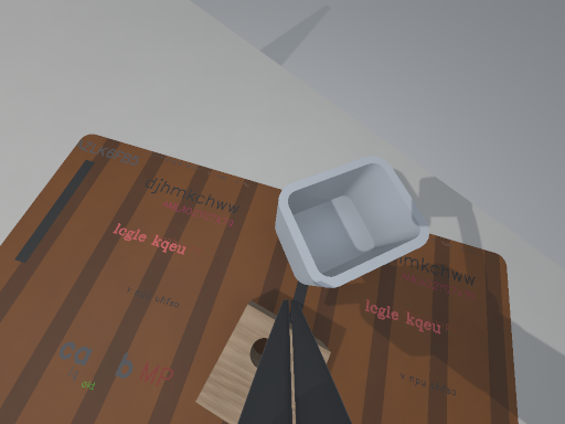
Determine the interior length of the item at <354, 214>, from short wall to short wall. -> ~0.088 meters
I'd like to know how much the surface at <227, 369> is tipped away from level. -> ~0 deg
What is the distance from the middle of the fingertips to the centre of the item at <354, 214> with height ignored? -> ~0.080 meters
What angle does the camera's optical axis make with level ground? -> ~71 deg
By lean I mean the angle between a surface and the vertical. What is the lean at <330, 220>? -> ~90 deg
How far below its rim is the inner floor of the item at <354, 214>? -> ~0.071 meters
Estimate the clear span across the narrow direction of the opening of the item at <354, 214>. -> ~0.069 meters
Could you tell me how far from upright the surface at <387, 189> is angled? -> ~0 deg
